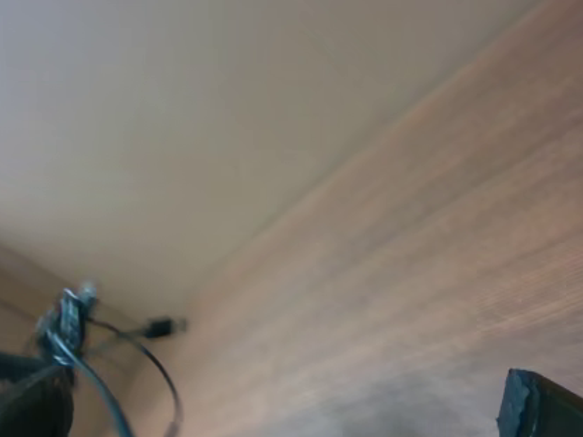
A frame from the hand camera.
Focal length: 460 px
> farther from camera: the surface at (406, 232) or the surface at (287, 316)?
The surface at (287, 316)
> How far is the surface at (569, 320) from me, looking through this camera? I need it in m.
Around 0.249 m
> Camera distance of the surface at (126, 214)? I need it in m.
Around 0.853 m
> Let me check the distance from the surface at (569, 320) to the surface at (126, 214). I need it in m.
Around 0.765 m
> Depth to the surface at (552, 351), please. I need it in m.
Around 0.246 m
